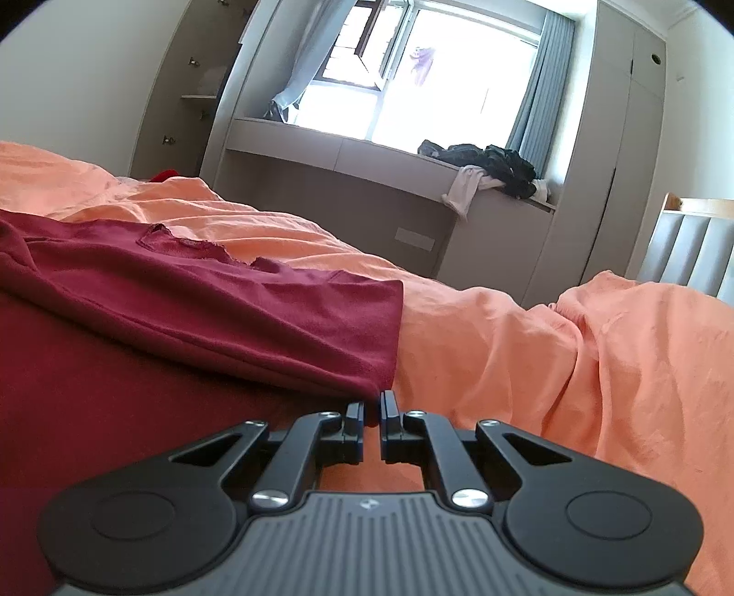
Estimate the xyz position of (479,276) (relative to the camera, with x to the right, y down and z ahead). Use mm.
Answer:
(550, -222, 1668)

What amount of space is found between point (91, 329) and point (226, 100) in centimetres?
195.2

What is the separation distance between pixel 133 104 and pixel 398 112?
1.846 meters

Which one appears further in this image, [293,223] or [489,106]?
[489,106]

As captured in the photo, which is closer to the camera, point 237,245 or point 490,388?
point 490,388

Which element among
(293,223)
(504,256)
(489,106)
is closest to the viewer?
(293,223)

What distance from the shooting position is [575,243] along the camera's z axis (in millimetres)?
1524

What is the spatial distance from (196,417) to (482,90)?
109.79 inches

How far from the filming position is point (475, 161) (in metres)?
1.543

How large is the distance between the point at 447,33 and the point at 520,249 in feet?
6.374

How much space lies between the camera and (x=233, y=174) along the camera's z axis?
73.44 inches

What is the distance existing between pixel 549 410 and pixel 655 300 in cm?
39.7

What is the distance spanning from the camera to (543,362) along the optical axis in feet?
0.837

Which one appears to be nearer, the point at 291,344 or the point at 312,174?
the point at 291,344

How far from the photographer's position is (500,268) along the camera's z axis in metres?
1.637

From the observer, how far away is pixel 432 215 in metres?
2.129

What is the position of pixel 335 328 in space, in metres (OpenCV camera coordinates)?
(-0.018, 0.004, 0.168)

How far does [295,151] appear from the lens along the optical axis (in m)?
1.649

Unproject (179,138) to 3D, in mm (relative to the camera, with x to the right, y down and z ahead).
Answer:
(-1328, -1252, 1830)

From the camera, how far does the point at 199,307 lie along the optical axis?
0.125 meters

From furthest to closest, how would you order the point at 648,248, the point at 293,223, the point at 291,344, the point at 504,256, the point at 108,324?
the point at 504,256 > the point at 648,248 > the point at 293,223 > the point at 291,344 > the point at 108,324

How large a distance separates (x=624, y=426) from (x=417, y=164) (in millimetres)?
1620

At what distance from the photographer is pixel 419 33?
1.976 metres
